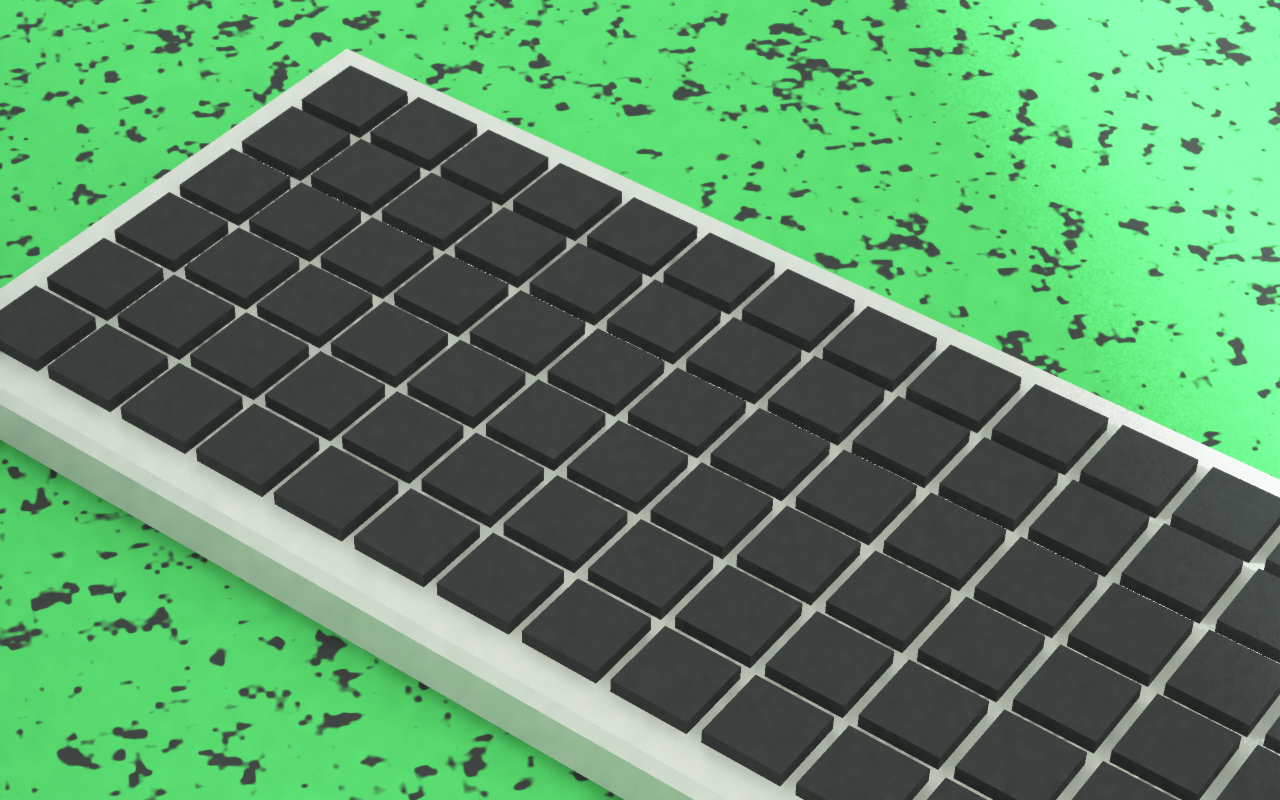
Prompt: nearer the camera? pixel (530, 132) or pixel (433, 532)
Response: pixel (433, 532)

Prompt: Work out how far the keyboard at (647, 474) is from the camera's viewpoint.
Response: about 52.5 centimeters

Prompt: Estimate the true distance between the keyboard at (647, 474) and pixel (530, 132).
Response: about 13.1 centimeters

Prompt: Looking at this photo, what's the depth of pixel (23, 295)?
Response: about 55.9 centimeters

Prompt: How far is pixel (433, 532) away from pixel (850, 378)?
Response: about 8.9 centimeters

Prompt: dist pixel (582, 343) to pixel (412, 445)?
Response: about 4.3 centimeters

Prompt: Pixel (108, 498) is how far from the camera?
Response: about 53.7 centimeters

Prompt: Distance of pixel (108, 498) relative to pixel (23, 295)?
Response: about 4.9 centimeters

